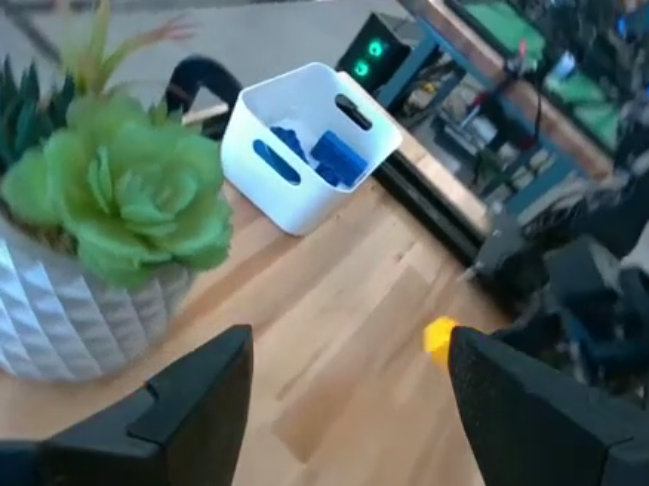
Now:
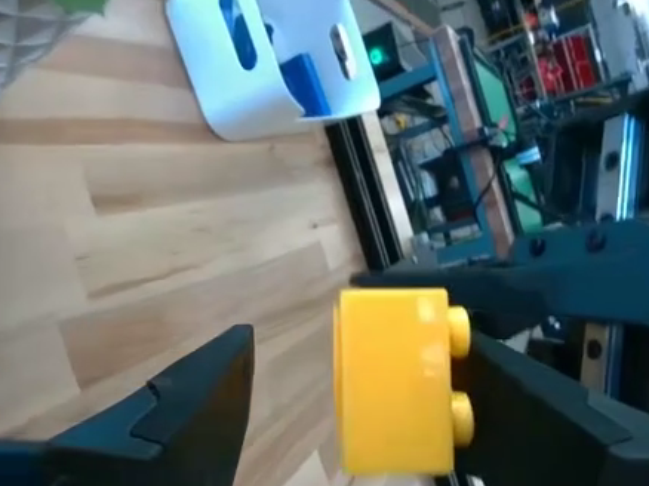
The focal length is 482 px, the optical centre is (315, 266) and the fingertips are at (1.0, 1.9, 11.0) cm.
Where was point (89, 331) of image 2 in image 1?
[289, 424]
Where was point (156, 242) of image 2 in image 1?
[297, 339]
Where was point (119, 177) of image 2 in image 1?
[254, 308]
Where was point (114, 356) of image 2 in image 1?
[313, 433]
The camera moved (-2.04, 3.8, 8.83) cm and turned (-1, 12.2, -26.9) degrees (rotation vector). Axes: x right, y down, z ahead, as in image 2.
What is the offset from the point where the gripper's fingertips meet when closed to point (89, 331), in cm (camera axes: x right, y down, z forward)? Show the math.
In image 1: (289, 424)
Lens distortion: small
With the camera's turn undone = (289, 424) rotated by (1, -12.2, 26.9) degrees = (116, 368)
Disparity in y = 368 − 331 = 37 px
Pixels from centre = 368 − 266 = 102 px
Depth = (focal length × move down − pixels from centre × move ahead) / disparity = (482 × 3.8 − 102 × 8.83) / 37 = (1831.6 − 900.66) / 37 = 930.94 / 37 = 25.2 cm
Right of the camera = (x − centre x) × depth / focal length = (89 − 315) × 25.2 / 482 = -11.8 cm
Down from the camera = (y − centre y) × depth / focal length = (331 − 266) × 25.2 / 482 = 3.4 cm
From the fingertips = (right, down, depth) − fingertips = (-11.8, 3.4, 25.2) − (1.0, 1.9, 11.0) = (-12.8, 1.5, 14.2) cm
Would closing now pinch that exact spot? no
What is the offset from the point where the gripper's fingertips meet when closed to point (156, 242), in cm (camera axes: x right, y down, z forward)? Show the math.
In image 1: (297, 339)
Lens distortion: small
With the camera's turn undone = (297, 339) rotated by (1, -12.2, 26.9) degrees = (165, 292)
Disparity in y = 292 − 242 = 50 px
Pixels from centre = 292 − 266 = 26 px
Depth = (focal length × move down − pixels from centre × move ahead) / disparity = (482 × 3.8 − 26 × 8.83) / 50 = (1831.6 − 229.58) / 50 = 1602.02 / 50 = 32.0 cm
Right of the camera = (x − centre x) × depth / focal length = (156 − 315) × 32.0 / 482 = -10.6 cm
Down from the camera = (y − centre y) × depth / focal length = (242 − 266) × 32.0 / 482 = -1.6 cm
From the fingertips = (right, down, depth) − fingertips = (-10.6, -1.6, 32.0) − (1.0, 1.9, 11.0) = (-11.6, -3.5, 21.0) cm
Would closing now pinch that exact spot? no
